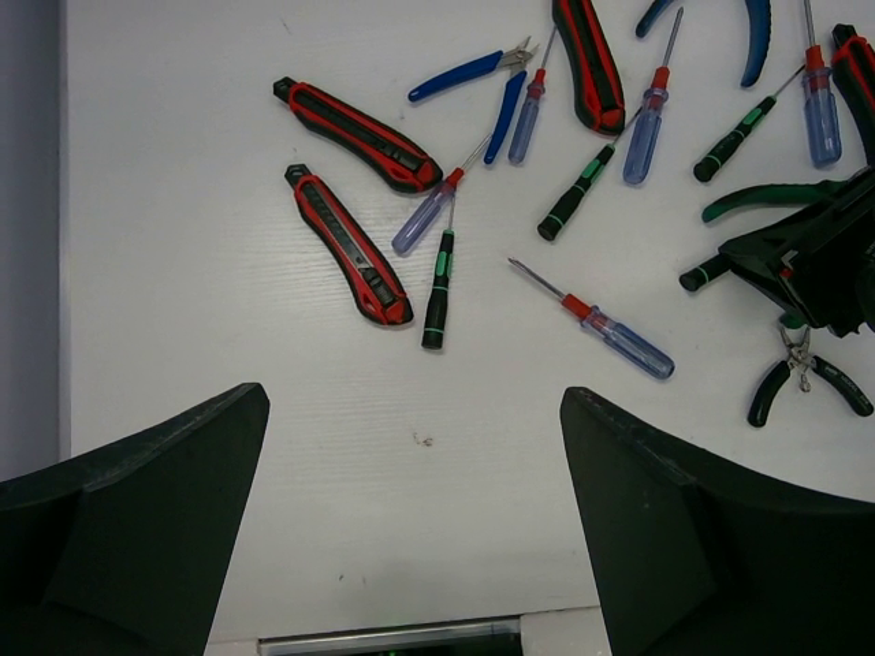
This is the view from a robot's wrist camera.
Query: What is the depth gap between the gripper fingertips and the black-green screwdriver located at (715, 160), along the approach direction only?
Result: 0.31 m
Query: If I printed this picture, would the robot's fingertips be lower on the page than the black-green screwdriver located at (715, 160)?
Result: yes
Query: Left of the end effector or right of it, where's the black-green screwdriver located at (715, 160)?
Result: right
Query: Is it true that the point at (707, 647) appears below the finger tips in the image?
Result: yes
